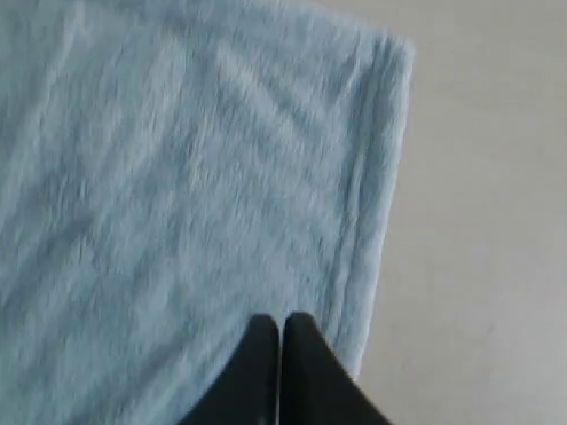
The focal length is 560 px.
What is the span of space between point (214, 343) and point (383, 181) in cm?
11.1

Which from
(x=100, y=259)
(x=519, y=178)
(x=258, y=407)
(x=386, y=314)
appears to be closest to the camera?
(x=258, y=407)

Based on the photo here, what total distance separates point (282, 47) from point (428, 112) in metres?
0.084

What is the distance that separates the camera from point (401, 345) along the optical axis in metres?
0.271

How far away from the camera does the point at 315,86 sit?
10.49 inches

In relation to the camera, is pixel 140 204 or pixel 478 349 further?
pixel 478 349

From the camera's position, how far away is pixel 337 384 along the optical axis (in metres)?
0.088

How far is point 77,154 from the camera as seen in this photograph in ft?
0.738

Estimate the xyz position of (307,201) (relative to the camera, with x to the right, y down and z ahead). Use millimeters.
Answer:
(11, -5, 259)

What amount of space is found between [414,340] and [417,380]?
0.062 ft

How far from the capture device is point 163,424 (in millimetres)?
228

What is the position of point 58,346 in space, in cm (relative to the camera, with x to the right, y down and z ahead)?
(-8.5, 5.1, 21.6)

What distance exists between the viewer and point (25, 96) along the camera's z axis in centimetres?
22.1

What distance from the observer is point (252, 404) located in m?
0.081

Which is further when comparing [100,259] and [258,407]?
[100,259]

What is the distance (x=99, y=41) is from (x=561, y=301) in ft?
0.875

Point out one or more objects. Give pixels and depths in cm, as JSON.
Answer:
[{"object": "towel", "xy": [128, 182], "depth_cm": 23.1}]

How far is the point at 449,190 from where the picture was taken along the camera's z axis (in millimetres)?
288
